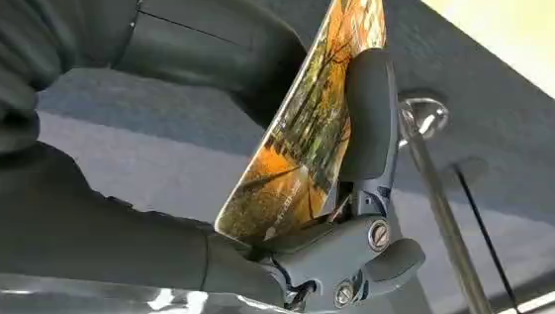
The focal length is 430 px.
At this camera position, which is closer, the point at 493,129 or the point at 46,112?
the point at 46,112

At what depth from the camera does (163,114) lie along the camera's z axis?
1.421m

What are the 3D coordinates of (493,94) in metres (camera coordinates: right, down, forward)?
(0.864, -0.250, 1.612)

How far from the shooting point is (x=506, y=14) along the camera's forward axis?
0.278 m

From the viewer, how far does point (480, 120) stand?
1747mm

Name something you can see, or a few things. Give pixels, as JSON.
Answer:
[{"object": "card", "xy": [310, 111]}]

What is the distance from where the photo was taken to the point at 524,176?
2.288m

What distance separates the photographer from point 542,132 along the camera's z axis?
1919 millimetres

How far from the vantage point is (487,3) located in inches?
10.54

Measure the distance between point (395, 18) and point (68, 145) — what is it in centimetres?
111.1

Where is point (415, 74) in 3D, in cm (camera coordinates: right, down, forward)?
(48.3, -28.9, 144.8)

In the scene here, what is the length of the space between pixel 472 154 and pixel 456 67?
0.681m

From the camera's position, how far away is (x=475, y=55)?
1.412 m

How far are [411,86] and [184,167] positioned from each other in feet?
2.962

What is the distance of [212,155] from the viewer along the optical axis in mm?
1648

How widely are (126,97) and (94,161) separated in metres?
0.356
